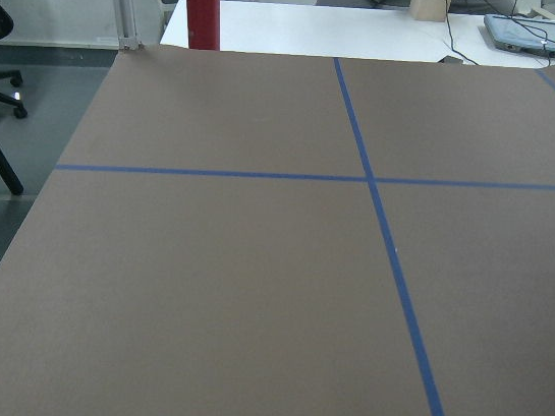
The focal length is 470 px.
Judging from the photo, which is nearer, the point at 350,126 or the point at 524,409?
the point at 524,409

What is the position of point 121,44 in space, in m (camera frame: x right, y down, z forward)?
(-0.285, -0.300, 0.871)

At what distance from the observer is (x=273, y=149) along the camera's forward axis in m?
0.66

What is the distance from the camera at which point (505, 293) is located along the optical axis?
48.4 centimetres

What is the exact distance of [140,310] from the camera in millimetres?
435

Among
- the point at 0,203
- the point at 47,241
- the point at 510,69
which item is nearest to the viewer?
the point at 47,241

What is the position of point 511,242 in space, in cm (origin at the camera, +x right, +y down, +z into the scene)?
(26.8, 4.0, 54.4)

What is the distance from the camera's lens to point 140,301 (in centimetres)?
44.4

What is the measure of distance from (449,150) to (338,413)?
0.45 metres

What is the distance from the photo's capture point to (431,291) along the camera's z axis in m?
0.48

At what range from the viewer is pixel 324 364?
0.41 metres

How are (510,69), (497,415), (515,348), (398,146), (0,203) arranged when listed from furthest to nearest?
(0,203) > (510,69) > (398,146) > (515,348) > (497,415)

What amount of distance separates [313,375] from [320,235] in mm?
176

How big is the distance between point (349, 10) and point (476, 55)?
0.43 metres

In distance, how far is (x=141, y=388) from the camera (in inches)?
14.82

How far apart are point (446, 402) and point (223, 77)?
62.7 cm

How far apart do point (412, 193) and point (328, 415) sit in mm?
323

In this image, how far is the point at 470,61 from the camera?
1.24 m

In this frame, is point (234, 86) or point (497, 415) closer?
point (497, 415)

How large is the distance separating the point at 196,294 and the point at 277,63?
56.0 centimetres

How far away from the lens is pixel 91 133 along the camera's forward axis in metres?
0.66

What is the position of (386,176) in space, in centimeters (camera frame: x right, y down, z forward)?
(14.4, -4.2, 62.8)

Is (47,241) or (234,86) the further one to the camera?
(234,86)
